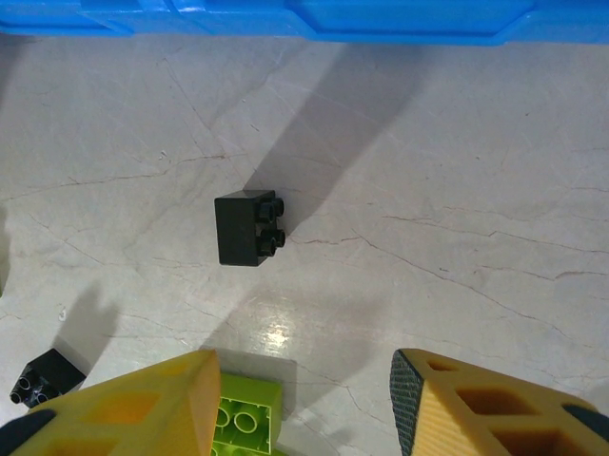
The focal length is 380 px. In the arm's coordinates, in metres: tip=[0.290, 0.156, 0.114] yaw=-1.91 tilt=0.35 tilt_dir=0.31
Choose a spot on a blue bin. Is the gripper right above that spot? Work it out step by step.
Blue bin: at (349, 21)
Where the gripper would land: (348, 262)
Gap right in the image ≈ 0.004 m
Gap up in the image ≈ 0.101 m
Image right, in the arm's axes = (cos(yaw), sin(yaw)) = (cos(-1.91), sin(-1.91)) = (-0.333, -0.943)
Image up, in the arm's axes = (-sin(yaw), cos(yaw)) = (0.943, -0.333)
Move = gap right × image right + gap up × image up = 0.004 × (-0.333, -0.943) + 0.101 × (0.943, -0.333) = (0.094, -0.037) m
New position = tip + move = (0.290, 0.156) + (0.094, -0.037) = (0.384, 0.119) m
Length of the move = √(0.094² + (-0.037)²) = 0.101 m
Lined up (within 0.02 m)? 0.101 ≥ 0.02, so no
